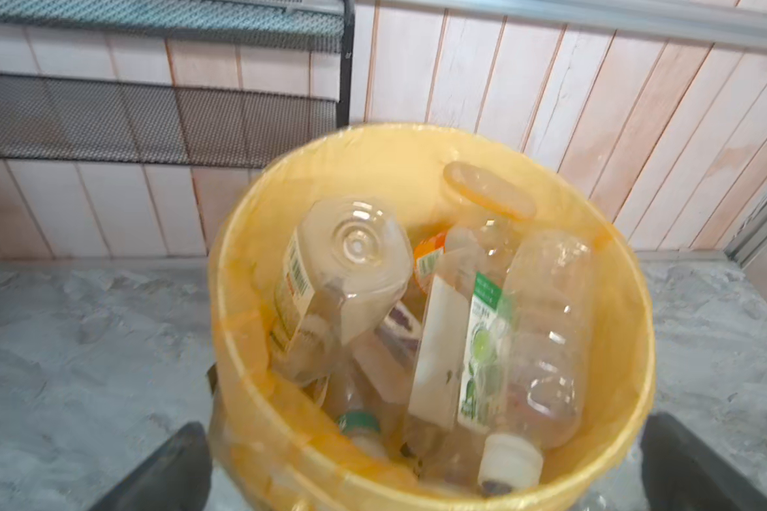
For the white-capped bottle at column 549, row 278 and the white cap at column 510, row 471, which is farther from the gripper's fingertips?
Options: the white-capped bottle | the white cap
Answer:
the white-capped bottle
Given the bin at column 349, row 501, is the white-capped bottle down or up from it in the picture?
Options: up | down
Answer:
up
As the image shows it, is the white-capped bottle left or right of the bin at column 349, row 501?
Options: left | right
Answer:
right
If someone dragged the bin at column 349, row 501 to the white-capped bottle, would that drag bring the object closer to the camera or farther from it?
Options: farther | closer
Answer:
farther
